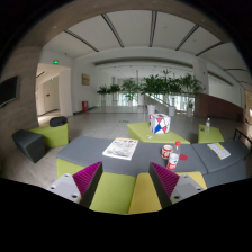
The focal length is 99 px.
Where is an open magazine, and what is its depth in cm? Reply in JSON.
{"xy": [120, 148], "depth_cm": 88.9}
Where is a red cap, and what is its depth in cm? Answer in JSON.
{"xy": [178, 143], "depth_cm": 50.7}
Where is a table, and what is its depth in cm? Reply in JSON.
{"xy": [84, 153], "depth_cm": 81.0}
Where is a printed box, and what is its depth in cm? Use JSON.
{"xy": [161, 124], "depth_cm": 114.9}
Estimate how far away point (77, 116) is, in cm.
423.2
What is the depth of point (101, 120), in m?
3.34
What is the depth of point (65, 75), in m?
3.72
